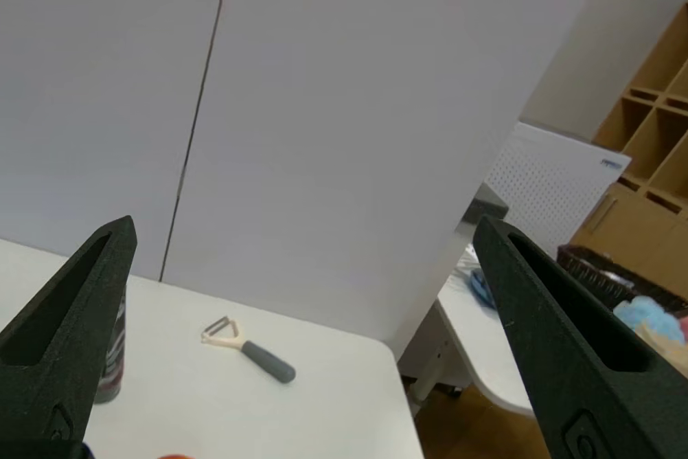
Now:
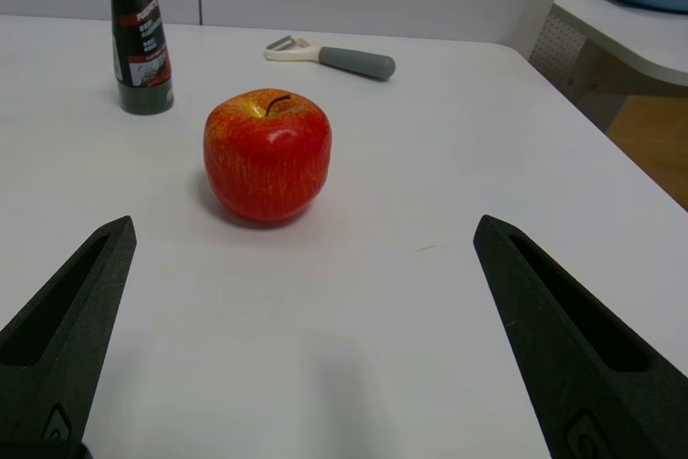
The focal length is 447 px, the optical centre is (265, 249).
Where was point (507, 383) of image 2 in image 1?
out of view
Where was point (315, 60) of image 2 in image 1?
[240, 348]
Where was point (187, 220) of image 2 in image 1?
out of view
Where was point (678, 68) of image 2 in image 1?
[497, 392]
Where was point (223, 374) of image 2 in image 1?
out of view
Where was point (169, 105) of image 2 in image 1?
[117, 394]
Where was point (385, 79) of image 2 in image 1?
[287, 382]
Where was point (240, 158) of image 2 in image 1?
out of view
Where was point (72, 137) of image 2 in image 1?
hidden
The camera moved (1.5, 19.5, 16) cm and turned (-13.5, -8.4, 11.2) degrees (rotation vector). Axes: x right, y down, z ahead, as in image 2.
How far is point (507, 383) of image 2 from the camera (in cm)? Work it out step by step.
In image 1: out of view, so can't triangulate
Depth by eye: about 20.7 cm
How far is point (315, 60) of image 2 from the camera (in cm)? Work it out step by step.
In image 1: (240, 348)
Lens distortion: small
With the camera's turn undone = (240, 348) rotated by (13.5, 8.4, -11.2) degrees = (315, 238)
Parallax in y = 238 - 60 = 178 px
Pixels from centre = 238 - 249 = -11 px
Depth = (focal length * move down - pixels from centre * move ahead) / parallax = (447 * 19.5 - (-11) * 16) / 178 = (8716.5 - (-176)) / 178 = 8892.5 / 178 = 50.0 cm
